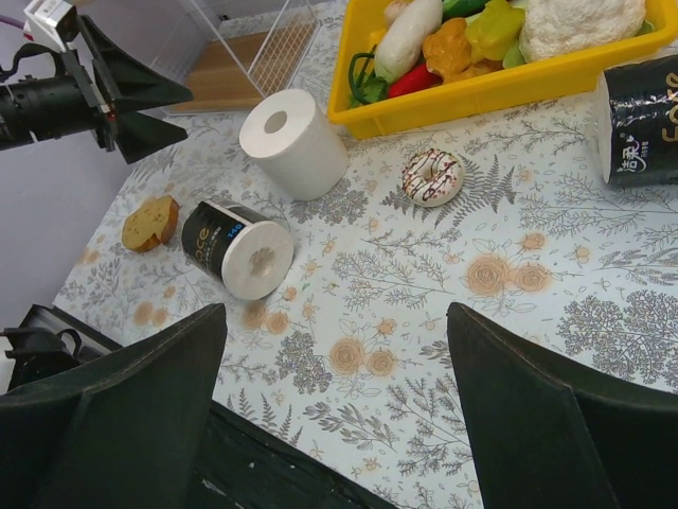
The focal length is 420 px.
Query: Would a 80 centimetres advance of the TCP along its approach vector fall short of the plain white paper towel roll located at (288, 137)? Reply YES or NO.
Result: NO
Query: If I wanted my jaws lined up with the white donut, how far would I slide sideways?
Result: right 10.7 centimetres
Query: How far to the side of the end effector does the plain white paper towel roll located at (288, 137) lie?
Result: left 6.1 centimetres
